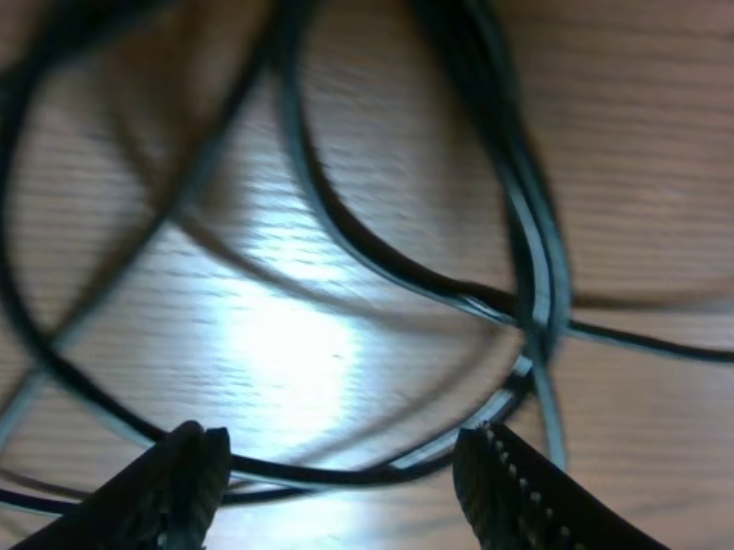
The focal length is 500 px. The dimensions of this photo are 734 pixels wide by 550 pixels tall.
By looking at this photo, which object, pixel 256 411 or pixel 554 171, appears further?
pixel 256 411

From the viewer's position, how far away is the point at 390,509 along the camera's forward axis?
0.601 feet

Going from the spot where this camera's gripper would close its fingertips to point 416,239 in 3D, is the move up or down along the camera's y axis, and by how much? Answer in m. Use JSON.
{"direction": "up", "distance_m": 0.043}

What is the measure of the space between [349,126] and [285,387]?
77mm

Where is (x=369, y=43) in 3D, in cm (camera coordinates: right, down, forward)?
(0.0, -4.6, 9.9)

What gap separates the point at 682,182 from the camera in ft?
0.41

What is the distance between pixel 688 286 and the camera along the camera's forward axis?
0.14 meters

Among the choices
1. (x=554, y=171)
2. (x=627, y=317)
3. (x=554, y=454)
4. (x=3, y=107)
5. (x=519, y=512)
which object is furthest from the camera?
(x=554, y=454)

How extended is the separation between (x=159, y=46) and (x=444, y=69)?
57mm

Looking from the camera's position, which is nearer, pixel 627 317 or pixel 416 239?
pixel 416 239

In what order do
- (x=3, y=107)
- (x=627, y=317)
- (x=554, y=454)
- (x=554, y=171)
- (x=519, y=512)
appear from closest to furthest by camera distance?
1. (x=519, y=512)
2. (x=3, y=107)
3. (x=554, y=171)
4. (x=627, y=317)
5. (x=554, y=454)

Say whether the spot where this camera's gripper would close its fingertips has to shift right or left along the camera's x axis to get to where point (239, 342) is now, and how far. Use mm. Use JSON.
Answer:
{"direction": "left", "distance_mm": 29}

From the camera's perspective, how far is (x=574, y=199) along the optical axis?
0.12m

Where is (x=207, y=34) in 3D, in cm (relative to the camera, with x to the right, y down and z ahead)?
(-3.1, -4.6, 9.4)

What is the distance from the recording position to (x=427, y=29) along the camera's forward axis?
0.10 meters

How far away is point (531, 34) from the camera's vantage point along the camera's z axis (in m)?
0.10

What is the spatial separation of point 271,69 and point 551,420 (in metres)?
0.14

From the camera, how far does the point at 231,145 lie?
0.346ft

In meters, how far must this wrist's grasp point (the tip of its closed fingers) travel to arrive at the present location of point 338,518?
0.10

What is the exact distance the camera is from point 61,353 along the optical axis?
0.418 feet

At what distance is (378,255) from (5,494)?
144mm

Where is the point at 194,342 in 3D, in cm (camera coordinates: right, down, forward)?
(-4.6, 1.8, 13.1)

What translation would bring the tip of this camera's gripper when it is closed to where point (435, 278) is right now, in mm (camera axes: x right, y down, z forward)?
(23, -33, 36)

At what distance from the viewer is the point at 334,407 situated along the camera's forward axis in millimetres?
151

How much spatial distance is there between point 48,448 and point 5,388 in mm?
26

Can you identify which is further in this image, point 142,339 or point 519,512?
point 142,339

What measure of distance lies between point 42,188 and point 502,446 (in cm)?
10.6
